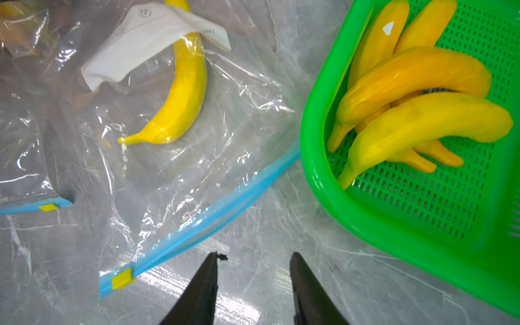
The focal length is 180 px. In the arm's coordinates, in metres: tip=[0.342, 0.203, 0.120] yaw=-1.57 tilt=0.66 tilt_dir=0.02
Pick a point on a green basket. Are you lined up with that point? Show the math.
Green basket: pixel (309, 141)
Where the gripper would land, going straight down: (256, 229)
Gap right in the picture ≈ 0.034 m
Gap up in the picture ≈ 0.065 m
Picture right, in the arm's axes = (cos(yaw), sin(yaw)) = (cos(-1.57), sin(-1.57)) = (0.001, -1.000)
Picture up, in the arm's axes = (-sin(yaw), cos(yaw)) = (1.000, 0.001)
Move = gap right * picture right + gap up * picture up = 0.034 * (0.001, -1.000) + 0.065 * (1.000, 0.001) = (0.065, -0.034) m
Target = tip + move = (0.342, 0.203) + (0.065, -0.034) = (0.407, 0.169) m
Length of the move = sqrt(0.065^2 + (-0.034)^2) = 0.073 m
Lined up (within 0.02 m)? 0.073 >= 0.02, so no
